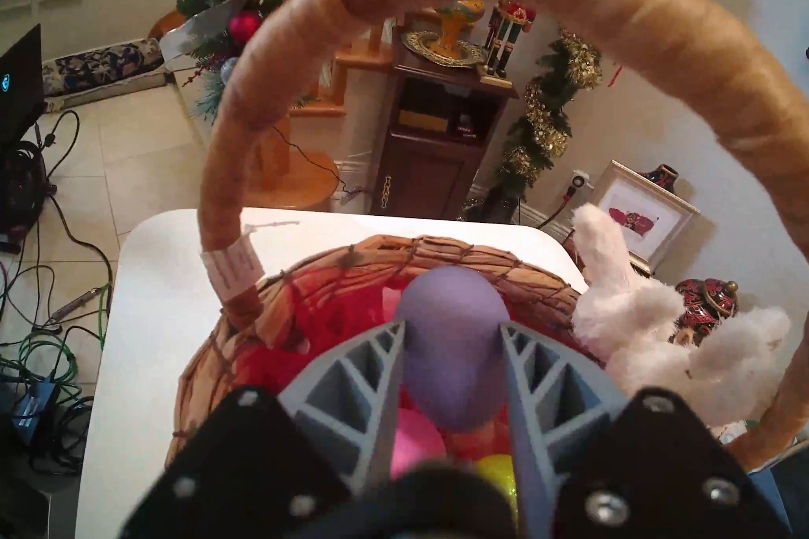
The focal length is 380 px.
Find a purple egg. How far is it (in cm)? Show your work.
Pixel: (453, 312)
Edges: (446, 266), (466, 431)
Apparent span = √((466 - 446)² + (431 - 266)²) = 166 px
Actual span ≈ 5.3 cm
Distance = focal length · actual span / apparent span = 380 · 5.3 / 166 = 12.1 cm
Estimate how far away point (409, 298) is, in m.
0.126
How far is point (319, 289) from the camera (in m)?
0.190
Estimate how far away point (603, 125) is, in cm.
128.5
